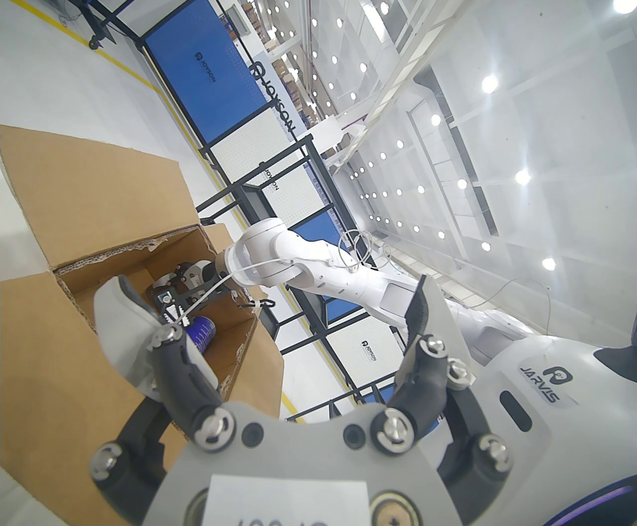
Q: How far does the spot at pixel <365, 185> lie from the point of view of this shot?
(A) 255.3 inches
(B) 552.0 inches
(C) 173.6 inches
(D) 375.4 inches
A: A
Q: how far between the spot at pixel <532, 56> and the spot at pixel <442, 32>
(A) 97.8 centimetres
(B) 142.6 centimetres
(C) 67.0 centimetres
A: B
